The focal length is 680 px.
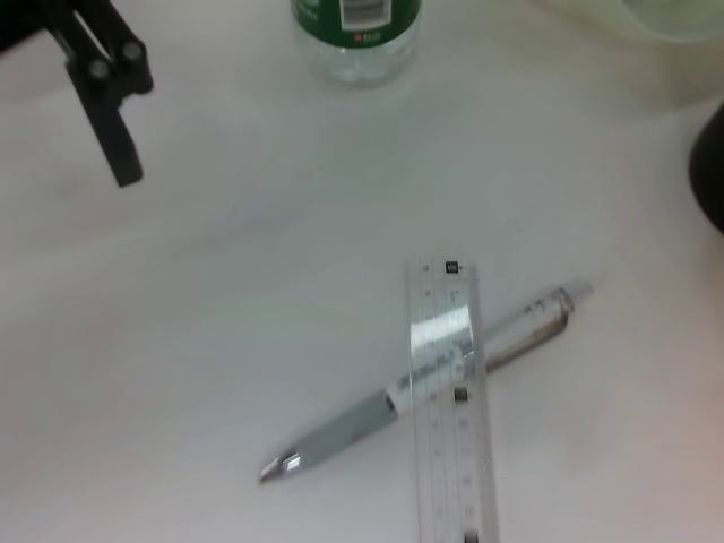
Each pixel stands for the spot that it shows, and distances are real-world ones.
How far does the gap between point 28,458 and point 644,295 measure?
0.818ft

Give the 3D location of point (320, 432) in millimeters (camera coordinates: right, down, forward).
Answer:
(-18, 60, 257)

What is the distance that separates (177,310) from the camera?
0.921 ft

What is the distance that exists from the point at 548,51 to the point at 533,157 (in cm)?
6.0

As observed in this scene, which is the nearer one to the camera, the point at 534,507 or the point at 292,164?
the point at 534,507

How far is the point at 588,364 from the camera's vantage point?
0.274 meters

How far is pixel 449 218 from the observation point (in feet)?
0.977

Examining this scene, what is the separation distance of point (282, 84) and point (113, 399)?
0.527 ft

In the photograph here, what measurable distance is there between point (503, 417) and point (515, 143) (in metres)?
0.125

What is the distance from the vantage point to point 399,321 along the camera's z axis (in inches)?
10.96

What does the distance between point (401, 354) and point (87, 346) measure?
0.409 ft

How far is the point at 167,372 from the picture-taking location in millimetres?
271

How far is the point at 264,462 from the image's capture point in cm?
25.8

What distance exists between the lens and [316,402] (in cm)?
26.6

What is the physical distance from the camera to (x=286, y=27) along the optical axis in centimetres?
33.7

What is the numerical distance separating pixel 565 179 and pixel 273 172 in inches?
5.12

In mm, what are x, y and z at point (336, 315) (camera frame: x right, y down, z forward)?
(-14, 17, 280)

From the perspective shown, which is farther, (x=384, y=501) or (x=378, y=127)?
(x=378, y=127)

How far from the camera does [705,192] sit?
297 millimetres

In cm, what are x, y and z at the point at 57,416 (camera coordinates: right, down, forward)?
(-11.9, 5.5, 26.4)
